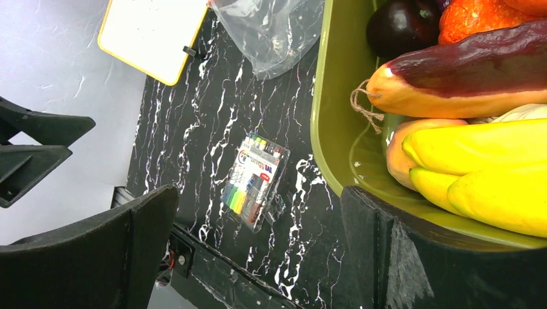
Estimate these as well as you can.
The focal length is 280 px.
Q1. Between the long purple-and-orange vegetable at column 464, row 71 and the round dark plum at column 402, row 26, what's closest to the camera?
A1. That would be the long purple-and-orange vegetable.

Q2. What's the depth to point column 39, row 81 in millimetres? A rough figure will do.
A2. Point column 39, row 81 sits about 632mm away.

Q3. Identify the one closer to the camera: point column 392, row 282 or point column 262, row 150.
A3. It's point column 392, row 282.

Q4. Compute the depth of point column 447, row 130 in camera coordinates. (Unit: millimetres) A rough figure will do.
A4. Depth: 194mm.

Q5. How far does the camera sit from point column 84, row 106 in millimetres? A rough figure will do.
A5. It's about 711mm away.

